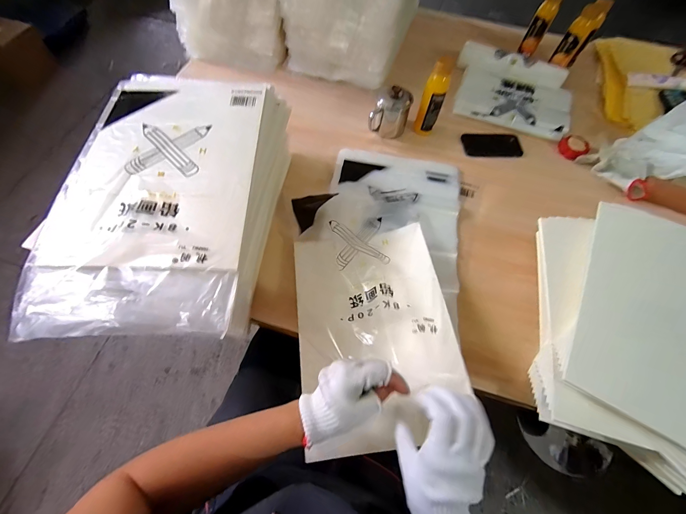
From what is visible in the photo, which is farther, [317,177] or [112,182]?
[317,177]

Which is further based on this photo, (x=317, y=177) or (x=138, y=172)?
(x=317, y=177)

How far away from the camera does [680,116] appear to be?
66.8 cm

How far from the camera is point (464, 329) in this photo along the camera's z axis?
2.075 ft

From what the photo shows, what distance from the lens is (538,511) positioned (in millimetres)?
1065

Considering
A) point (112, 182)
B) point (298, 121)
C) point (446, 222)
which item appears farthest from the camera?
point (298, 121)

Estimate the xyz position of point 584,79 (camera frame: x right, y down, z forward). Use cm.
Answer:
(72.4, -53.2, 89.1)

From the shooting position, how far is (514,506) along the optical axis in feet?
3.53

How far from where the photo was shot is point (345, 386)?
342mm

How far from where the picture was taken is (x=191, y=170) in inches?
18.25

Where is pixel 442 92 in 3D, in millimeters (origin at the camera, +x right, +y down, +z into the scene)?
(224, -371, 672)

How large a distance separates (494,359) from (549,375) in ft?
0.45

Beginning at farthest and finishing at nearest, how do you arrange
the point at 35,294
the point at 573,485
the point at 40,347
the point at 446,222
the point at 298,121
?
1. the point at 40,347
2. the point at 573,485
3. the point at 298,121
4. the point at 446,222
5. the point at 35,294

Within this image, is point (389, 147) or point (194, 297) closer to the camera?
point (194, 297)

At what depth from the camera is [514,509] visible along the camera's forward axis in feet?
3.53

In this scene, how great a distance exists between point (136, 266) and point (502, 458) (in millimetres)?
1413

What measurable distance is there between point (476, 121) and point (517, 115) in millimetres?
97

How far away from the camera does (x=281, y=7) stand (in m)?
0.71

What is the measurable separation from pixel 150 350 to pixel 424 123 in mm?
1330

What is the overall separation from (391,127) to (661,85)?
0.76 metres

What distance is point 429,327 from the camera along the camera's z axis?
0.44 metres

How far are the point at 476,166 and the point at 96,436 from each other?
1580 mm

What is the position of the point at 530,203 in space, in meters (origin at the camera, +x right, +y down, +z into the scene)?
(0.407, -0.116, 0.645)
